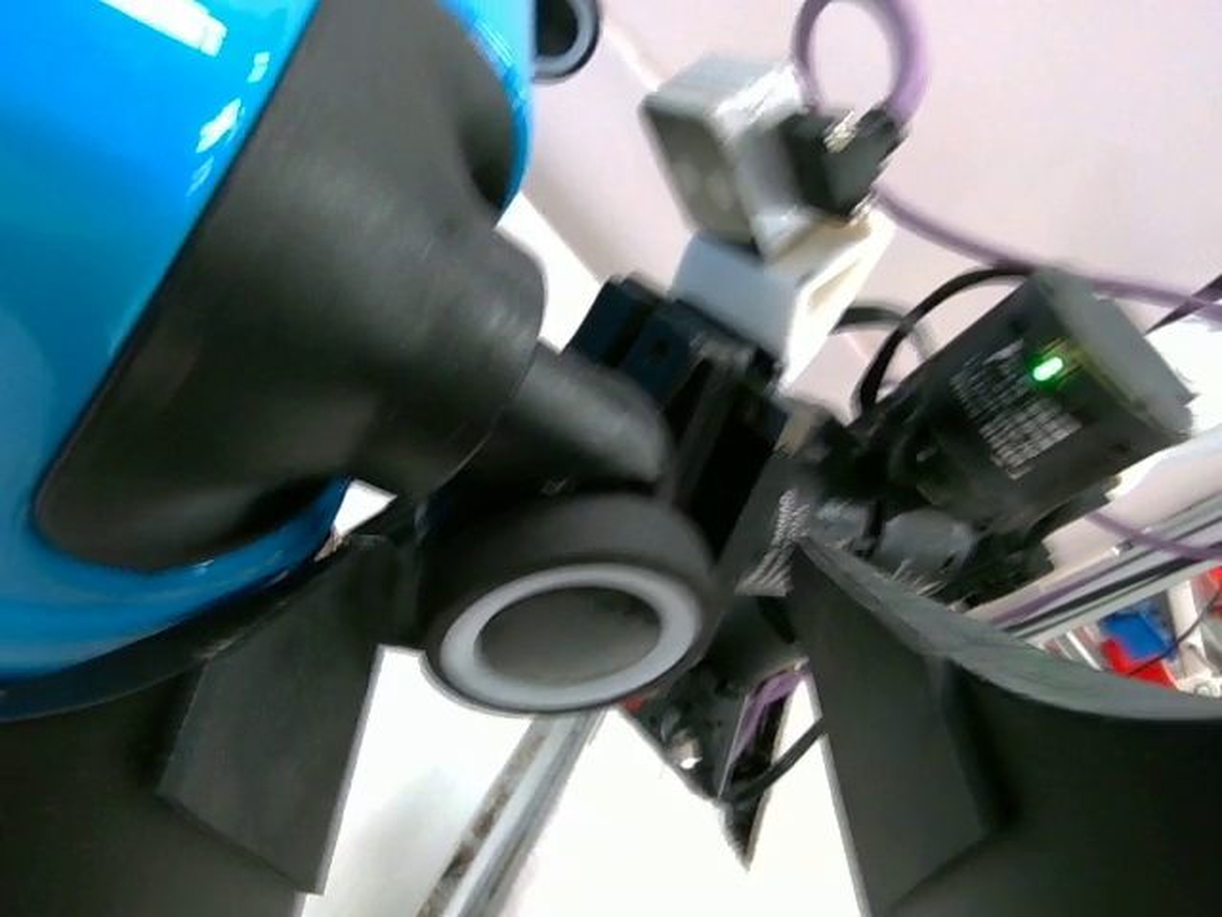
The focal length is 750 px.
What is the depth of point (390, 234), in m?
0.087
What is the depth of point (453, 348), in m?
0.097
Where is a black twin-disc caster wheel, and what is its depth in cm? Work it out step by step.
Position in the image: (569, 602)
Edge pixels: (426, 615), (715, 594)
Apparent size = √((715 - 426)² + (615 - 594)²) = 290 px
True size ≈ 5.4 cm
Distance from the camera = focal length · true size / apparent size = 750 · 5.4 / 290 = 14.0 cm
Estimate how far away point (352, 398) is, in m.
0.092
